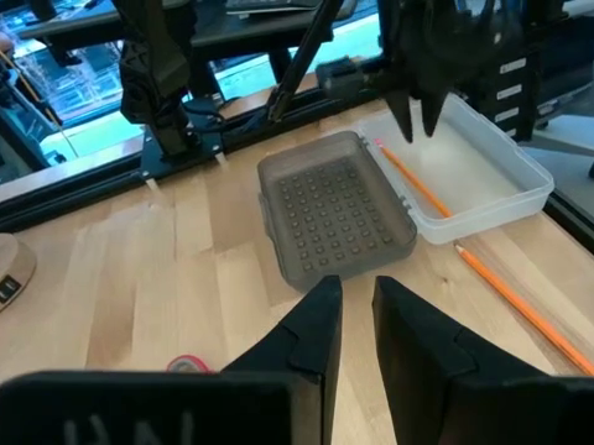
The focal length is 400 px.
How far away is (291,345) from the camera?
67 millimetres

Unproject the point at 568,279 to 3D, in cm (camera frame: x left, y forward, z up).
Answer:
(-23.1, 32.3, -4.9)

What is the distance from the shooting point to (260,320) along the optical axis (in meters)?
0.380

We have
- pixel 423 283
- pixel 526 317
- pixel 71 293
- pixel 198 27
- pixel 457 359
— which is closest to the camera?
pixel 457 359

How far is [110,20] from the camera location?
897 millimetres

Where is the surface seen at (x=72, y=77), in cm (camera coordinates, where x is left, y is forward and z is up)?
(154.9, 286.7, 100.7)

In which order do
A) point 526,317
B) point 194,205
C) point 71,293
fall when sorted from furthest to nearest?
point 194,205 > point 71,293 > point 526,317

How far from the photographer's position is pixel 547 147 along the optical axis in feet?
4.976

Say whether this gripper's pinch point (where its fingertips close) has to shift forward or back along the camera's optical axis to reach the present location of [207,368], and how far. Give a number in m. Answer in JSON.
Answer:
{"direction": "forward", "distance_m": 0.243}

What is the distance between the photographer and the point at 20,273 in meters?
0.505

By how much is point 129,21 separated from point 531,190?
0.484 m

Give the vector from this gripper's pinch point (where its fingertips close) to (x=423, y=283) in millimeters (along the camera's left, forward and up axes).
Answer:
(-99, 251, -36)

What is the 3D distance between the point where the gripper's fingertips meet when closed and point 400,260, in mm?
293

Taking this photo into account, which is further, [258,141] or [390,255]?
[258,141]

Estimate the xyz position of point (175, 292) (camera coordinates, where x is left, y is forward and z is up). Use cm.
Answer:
(13.0, 43.8, -7.5)

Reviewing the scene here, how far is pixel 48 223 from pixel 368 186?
0.469 metres

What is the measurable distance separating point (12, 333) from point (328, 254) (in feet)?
1.180

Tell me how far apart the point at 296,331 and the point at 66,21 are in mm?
1106

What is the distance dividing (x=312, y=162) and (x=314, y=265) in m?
0.179

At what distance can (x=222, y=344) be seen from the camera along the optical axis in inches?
14.66

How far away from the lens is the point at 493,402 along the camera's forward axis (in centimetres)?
4.6

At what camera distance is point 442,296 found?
345mm

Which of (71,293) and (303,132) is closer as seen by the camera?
(71,293)

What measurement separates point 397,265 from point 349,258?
0.047 meters

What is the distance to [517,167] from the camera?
40.5 cm

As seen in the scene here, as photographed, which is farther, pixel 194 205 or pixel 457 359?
pixel 194 205

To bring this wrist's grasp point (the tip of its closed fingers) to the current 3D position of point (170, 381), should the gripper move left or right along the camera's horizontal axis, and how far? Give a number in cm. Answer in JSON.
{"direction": "left", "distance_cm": 2.8}
